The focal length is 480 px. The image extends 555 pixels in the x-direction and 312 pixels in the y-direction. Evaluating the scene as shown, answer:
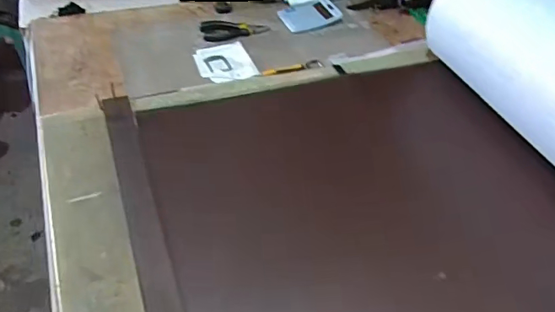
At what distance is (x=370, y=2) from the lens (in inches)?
48.82

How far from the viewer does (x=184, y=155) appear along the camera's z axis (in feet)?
2.472

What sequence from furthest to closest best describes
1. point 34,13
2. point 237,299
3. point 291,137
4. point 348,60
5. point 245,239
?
point 34,13 > point 348,60 > point 291,137 > point 245,239 > point 237,299

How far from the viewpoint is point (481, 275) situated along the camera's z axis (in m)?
0.648

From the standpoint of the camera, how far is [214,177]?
0.734m

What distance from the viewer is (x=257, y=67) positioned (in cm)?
99.7

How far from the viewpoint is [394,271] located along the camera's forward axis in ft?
2.270

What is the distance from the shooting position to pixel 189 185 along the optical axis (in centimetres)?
71.9

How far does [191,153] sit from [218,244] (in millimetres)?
166

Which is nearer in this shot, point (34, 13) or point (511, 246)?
point (511, 246)

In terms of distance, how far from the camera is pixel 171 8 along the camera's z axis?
1.126 m

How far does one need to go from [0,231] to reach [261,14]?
1155mm

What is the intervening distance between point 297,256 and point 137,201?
9.73 inches

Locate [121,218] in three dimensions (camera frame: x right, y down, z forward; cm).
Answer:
(-22.1, 8.9, 67.5)

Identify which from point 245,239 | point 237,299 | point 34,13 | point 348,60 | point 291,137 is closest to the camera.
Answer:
point 237,299

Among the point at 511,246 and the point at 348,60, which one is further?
the point at 348,60

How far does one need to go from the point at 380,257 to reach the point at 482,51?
39.3cm

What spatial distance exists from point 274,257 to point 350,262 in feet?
0.375

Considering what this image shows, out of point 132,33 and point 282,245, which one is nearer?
point 282,245

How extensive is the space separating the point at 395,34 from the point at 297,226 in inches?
24.72

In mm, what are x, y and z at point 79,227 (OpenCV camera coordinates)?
(-273, 98, 657)

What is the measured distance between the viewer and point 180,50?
3.340ft

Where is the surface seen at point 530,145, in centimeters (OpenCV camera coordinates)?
(42.6, -1.8, 79.9)
